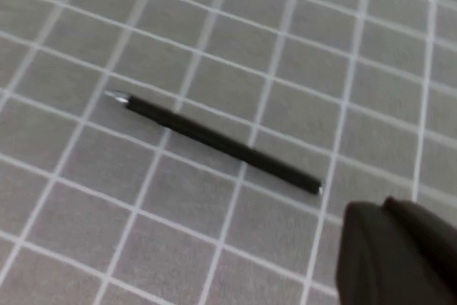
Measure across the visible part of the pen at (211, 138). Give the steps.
True size: about 16.0 cm
Opposite edges: (107, 91), (322, 189)
Apparent size = sqrt((322 - 107)^2 + (189 - 91)^2) = 236 px
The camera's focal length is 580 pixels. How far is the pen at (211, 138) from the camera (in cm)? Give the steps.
Distance = focal length * true size / apparent size = 580 * 16.0 / 236 = 39.3 cm
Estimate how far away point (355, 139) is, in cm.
41.9
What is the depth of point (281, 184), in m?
0.390
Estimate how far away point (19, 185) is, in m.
0.362
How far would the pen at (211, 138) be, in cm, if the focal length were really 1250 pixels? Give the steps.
Distance = focal length * true size / apparent size = 1250 * 16.0 / 236 = 84.7 cm
